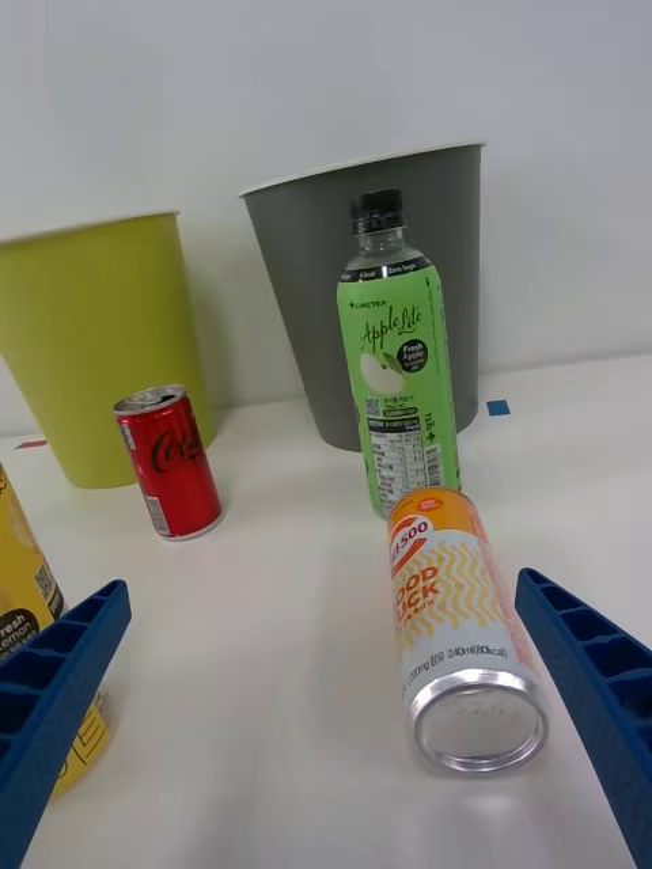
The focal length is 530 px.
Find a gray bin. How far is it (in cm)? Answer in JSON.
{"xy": [307, 272], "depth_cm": 40.9}
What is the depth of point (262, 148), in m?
0.54
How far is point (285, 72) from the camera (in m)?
0.50
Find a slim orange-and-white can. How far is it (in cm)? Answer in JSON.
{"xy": [458, 622], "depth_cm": 19.9}
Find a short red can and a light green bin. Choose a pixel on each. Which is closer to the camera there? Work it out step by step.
Short red can: at (169, 460), depth ≈ 36.7 cm
Light green bin: at (95, 341), depth ≈ 44.9 cm
Compare the depths: 36.7 < 44.9
Answer: short red can
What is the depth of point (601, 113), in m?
0.49
